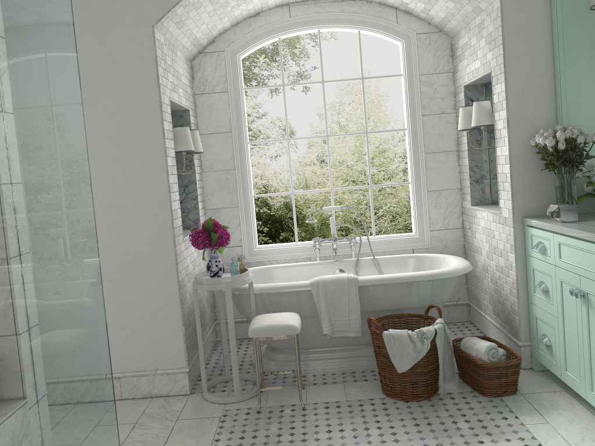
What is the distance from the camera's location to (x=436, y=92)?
4918mm

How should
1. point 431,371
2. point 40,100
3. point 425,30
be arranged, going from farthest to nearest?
point 425,30
point 431,371
point 40,100

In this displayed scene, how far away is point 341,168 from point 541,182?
21.0 ft

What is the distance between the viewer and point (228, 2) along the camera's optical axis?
14.1 ft

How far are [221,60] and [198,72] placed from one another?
247mm

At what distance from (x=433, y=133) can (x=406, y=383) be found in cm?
245

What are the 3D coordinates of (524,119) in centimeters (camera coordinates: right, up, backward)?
(165, 59, -373)

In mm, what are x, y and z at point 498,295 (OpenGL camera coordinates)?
(1645, -775, -4219)

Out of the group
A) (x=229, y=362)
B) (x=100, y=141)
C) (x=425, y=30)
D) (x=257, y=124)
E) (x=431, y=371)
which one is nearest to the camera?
(x=431, y=371)

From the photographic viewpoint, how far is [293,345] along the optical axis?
4.16 metres

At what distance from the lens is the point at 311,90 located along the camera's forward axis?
9.97 m

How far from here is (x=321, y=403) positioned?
3564mm

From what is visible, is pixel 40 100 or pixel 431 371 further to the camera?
pixel 431 371

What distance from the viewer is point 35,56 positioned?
84.5 inches

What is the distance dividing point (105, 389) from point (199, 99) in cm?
307

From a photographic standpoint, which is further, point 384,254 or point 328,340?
point 384,254

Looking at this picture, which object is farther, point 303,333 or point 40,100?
point 303,333

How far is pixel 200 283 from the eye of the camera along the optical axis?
12.2 ft

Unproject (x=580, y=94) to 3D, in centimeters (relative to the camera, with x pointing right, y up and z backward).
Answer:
(201, 76, -366)

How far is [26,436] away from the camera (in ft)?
6.09

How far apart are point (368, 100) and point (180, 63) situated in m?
6.02

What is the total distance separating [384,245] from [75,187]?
3256 mm

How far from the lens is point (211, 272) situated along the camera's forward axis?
3.81m
